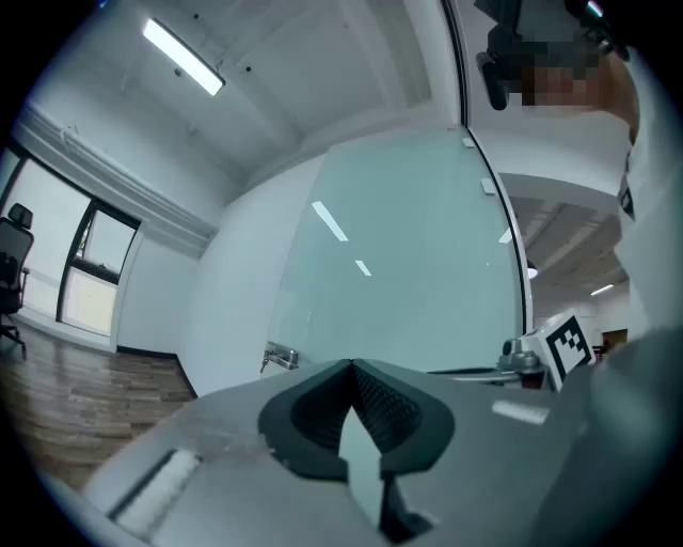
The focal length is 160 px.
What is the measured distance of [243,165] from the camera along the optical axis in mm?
2067

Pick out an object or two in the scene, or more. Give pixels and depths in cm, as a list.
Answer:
- door (406, 256): 49.8 cm

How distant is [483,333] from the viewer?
1.091 ft

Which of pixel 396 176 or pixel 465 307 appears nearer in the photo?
pixel 465 307

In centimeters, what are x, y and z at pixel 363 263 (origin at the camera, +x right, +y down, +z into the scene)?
(6.0, -4.6, 55.9)

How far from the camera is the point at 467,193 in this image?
0.460 metres

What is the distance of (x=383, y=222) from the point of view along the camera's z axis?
1.889ft

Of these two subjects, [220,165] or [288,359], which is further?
[220,165]

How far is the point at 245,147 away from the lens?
1.769m

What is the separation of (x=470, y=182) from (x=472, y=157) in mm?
166

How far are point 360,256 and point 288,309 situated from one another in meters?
0.367

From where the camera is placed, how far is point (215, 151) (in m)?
1.719

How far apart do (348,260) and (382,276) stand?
0.146 metres

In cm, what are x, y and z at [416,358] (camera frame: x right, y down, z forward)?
(19.2, 22.3, 39.2)

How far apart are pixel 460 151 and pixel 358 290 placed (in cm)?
76.4

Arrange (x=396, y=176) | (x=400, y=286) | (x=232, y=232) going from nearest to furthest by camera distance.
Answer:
(x=400, y=286)
(x=396, y=176)
(x=232, y=232)

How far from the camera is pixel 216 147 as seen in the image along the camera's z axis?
168.0 centimetres

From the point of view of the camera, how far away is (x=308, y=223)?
2.508 feet
